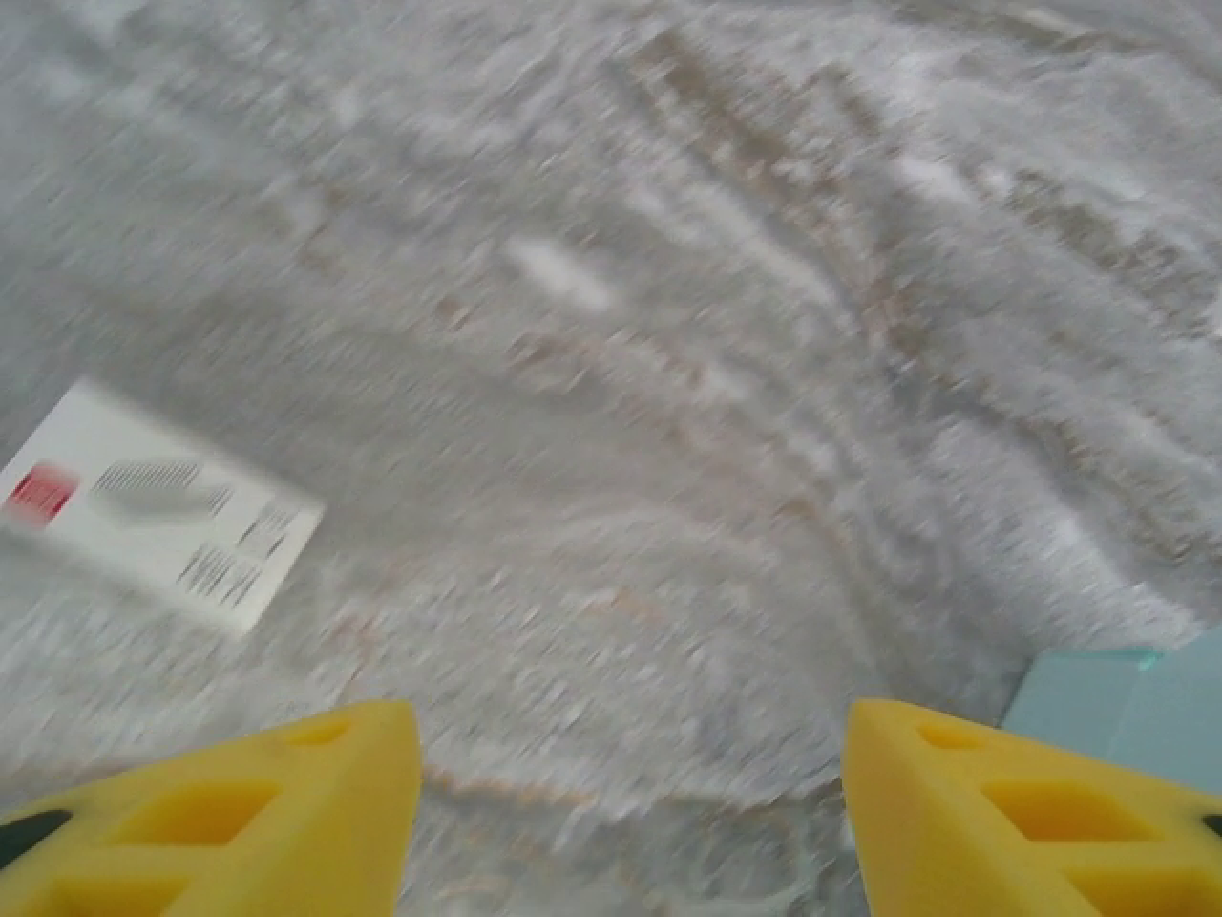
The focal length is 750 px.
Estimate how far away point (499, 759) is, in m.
0.182
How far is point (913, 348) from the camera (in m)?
0.256
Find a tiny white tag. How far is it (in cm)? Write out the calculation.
Pixel: (107, 486)
Edges: (118, 577), (191, 436)
Size in the image = sqrt((191 - 118)^2 + (577 - 436)^2) = 159 px
Actual size: about 3.1 cm
Distance from the camera = focal length * actual size / size in the image = 750 * 3.1 / 159 = 14.6 cm
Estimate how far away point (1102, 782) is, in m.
0.068
